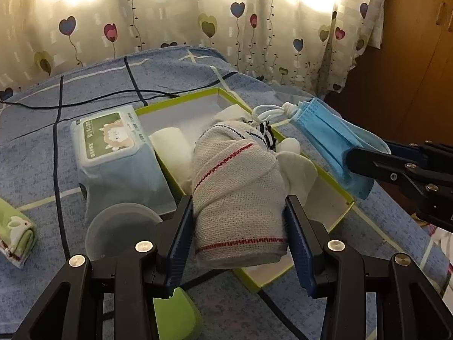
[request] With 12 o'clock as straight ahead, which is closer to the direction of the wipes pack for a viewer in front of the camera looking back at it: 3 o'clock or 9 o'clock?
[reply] 3 o'clock
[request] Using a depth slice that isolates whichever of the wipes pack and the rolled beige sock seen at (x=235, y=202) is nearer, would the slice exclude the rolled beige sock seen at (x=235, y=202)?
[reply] no
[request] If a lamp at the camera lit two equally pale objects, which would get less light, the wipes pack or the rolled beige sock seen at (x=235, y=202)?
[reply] the wipes pack
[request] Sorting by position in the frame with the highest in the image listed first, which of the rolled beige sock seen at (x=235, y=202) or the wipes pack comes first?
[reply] the wipes pack
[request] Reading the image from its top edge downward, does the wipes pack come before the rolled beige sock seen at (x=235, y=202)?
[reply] yes
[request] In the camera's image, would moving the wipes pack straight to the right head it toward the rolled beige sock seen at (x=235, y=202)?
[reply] yes
